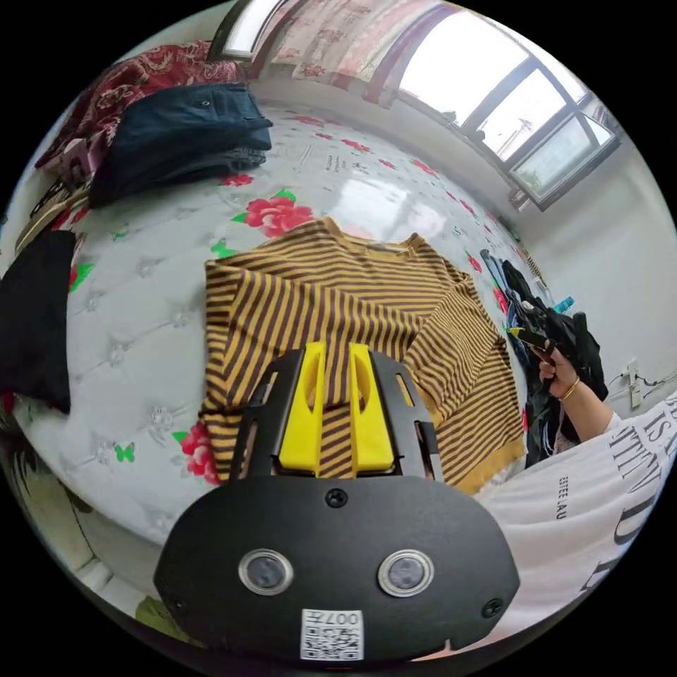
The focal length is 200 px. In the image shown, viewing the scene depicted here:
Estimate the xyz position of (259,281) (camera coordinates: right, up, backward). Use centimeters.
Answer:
(-9.7, 7.7, -22.3)

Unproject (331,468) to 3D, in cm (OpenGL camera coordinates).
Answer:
(-1.0, -14.2, -20.1)

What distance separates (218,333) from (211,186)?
0.346m

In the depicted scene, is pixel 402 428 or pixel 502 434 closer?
pixel 402 428

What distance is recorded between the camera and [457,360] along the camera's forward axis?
291 millimetres

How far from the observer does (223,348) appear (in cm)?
19.2

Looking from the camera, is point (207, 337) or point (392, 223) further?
point (392, 223)

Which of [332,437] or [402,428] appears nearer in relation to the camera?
[402,428]

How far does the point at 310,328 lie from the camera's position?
0.762 ft

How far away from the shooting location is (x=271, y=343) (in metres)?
0.216

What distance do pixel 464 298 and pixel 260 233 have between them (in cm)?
43.6

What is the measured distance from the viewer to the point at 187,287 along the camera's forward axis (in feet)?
0.683

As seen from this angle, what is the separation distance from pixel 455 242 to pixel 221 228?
0.641 meters

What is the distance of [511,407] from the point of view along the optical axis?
36.0 centimetres

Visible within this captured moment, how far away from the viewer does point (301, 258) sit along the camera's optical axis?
0.914ft

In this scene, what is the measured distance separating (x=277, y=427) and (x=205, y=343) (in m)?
0.186

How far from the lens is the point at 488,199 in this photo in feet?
3.802

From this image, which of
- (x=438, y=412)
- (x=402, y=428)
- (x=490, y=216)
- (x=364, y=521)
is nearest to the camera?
(x=364, y=521)

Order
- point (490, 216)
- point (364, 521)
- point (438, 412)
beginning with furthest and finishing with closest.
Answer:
point (490, 216)
point (438, 412)
point (364, 521)

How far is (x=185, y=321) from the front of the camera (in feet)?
0.642

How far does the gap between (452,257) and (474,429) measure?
44.1 cm

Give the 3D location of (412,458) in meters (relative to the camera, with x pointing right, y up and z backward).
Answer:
(0.026, -0.040, -0.061)
